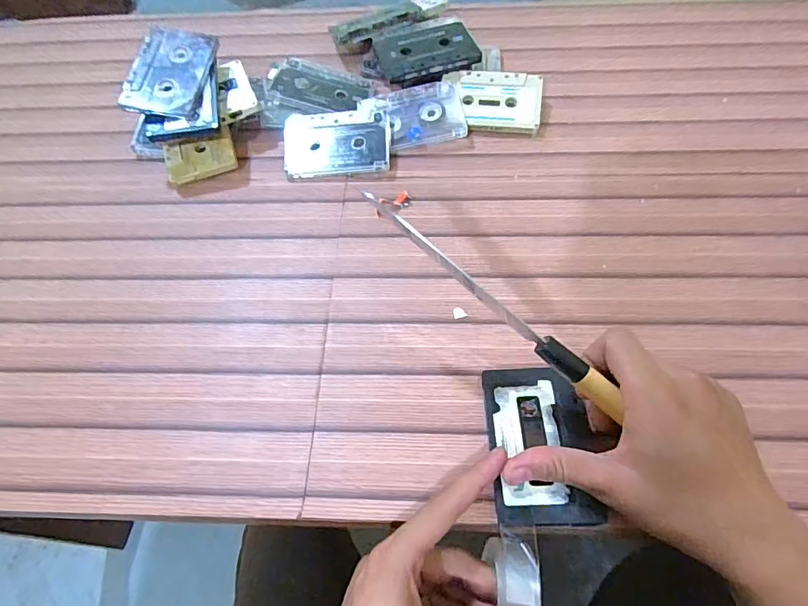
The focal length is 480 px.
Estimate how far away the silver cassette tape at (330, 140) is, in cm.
46.4
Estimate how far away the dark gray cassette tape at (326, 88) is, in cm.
49.8
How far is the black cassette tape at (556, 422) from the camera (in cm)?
30.5
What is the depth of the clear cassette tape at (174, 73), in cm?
44.9
